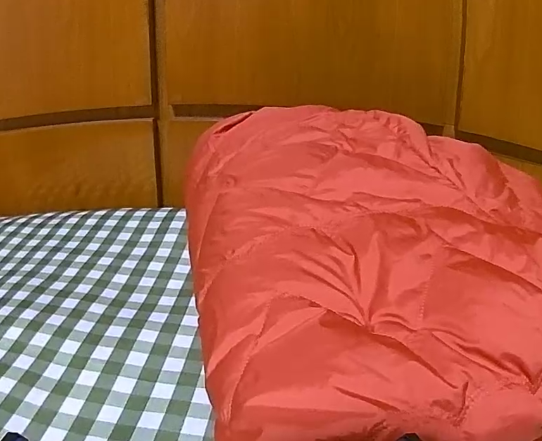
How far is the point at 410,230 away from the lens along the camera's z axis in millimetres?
191

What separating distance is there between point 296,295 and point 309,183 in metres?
0.089

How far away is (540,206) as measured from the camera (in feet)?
0.824

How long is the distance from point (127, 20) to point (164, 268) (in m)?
0.332

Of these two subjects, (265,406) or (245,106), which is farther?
(245,106)

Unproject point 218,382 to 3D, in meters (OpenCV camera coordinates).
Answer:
(-0.017, 0.055, 0.140)

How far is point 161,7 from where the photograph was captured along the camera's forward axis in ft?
1.611

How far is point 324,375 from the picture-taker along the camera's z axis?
0.124 m

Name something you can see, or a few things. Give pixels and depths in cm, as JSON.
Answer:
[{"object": "orange puffy jacket", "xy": [382, 299], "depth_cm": 15.6}, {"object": "green checked cover", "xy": [16, 355], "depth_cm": 26.5}]

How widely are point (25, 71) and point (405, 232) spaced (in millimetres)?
559

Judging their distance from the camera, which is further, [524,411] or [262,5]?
[262,5]

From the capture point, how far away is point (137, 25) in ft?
1.639

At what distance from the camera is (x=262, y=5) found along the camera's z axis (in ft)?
1.599

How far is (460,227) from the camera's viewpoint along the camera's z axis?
0.198 metres

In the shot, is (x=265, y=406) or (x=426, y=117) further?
(x=426, y=117)

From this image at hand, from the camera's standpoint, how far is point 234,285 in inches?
6.67

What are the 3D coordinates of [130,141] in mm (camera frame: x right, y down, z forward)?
(-183, -111, 560)

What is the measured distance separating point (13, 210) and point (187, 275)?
1.278 feet
